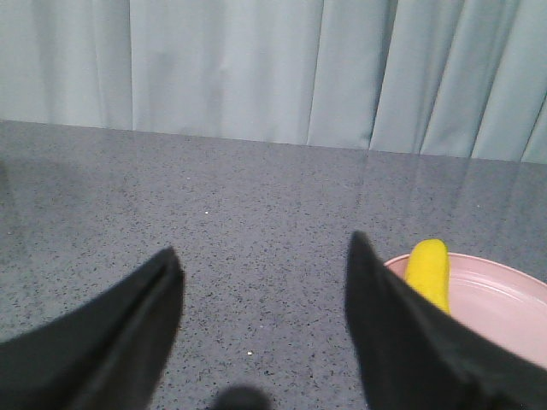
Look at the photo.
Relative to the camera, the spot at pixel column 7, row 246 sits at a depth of 17 inches.
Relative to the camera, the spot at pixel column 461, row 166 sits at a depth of 29 inches.
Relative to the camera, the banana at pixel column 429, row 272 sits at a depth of 14 inches.
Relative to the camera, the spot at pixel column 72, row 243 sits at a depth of 17 inches.
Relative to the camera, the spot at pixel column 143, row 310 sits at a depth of 3 inches.
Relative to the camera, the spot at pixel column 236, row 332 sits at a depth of 14 inches.
